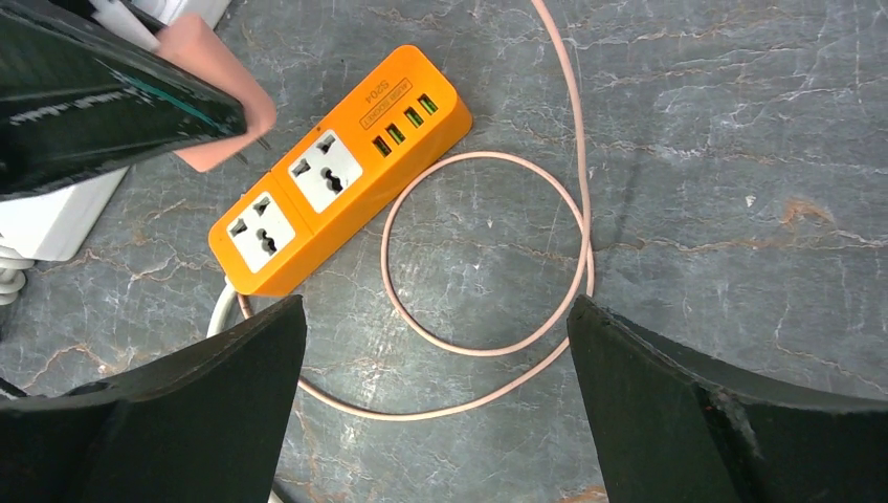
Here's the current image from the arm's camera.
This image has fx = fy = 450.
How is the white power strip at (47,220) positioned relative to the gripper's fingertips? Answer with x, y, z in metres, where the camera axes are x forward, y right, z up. (0.147, -0.259, 0.038)
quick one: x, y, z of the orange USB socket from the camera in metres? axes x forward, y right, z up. (0.229, -0.021, 0.067)
